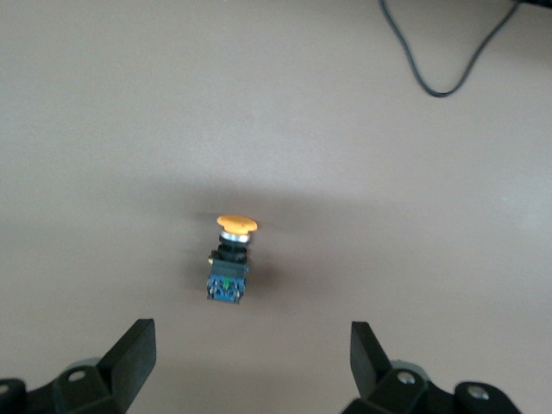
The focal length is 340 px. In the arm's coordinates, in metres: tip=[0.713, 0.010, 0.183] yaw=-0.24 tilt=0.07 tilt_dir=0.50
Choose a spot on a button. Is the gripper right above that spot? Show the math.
Button: pixel (232, 259)
Spot straight below the gripper: (256, 254)
Error right in the picture ≈ -0.023 m
Error up in the picture ≈ 0.002 m
Picture right, in the arm's axes = (cos(yaw), sin(yaw)) = (cos(-0.24), sin(-0.24)) = (0.971, -0.238)
Picture up, in the arm's axes = (-sin(yaw), cos(yaw)) = (0.238, 0.971)
Move = error right × picture right + error up × picture up = -0.023 × (0.971, -0.238) + 0.002 × (0.238, 0.971) = (-0.022, 0.007) m
Goal = tip + move = (0.713, 0.010) + (-0.022, 0.007) = (0.691, 0.017) m
Distance to move = √((-0.022)² + 0.007²) = 0.023 m
Lined up (within 0.02 m)? 0.023 ≥ 0.02, so no
